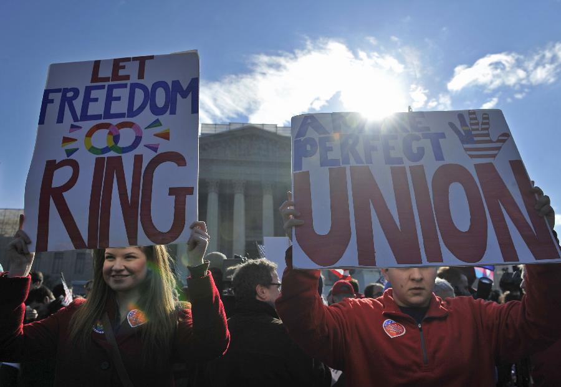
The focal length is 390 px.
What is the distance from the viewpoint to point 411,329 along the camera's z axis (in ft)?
7.79

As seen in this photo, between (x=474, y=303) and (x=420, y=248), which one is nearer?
(x=420, y=248)

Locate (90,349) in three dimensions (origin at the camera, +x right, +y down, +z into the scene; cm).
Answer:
(-110, 90, 224)

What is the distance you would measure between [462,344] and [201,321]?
5.02ft

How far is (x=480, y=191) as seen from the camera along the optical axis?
2254mm

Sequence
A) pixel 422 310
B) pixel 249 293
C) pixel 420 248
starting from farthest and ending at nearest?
pixel 249 293 > pixel 422 310 > pixel 420 248

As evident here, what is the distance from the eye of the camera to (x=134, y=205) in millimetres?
2367

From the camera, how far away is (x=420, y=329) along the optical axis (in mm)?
2361

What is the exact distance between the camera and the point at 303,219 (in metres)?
2.22

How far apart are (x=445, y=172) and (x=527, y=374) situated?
2713 millimetres

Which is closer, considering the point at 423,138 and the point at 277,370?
the point at 423,138

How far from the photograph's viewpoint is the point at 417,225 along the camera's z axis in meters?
2.18

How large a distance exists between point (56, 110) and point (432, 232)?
255 centimetres

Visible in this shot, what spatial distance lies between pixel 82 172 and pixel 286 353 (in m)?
1.95

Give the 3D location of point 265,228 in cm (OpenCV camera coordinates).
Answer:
(-132, 302, 3362)

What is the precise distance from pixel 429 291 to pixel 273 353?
1257 mm

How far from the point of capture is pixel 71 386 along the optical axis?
2.18 metres

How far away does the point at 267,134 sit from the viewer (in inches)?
1460

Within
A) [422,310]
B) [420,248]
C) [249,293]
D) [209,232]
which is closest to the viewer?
[420,248]

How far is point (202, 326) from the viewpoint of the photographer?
7.25 feet

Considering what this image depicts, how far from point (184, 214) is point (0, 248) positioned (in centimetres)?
5186

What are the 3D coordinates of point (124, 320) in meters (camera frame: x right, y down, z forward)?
(-0.97, 0.78, 2.41)

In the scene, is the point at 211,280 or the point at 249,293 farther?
the point at 249,293
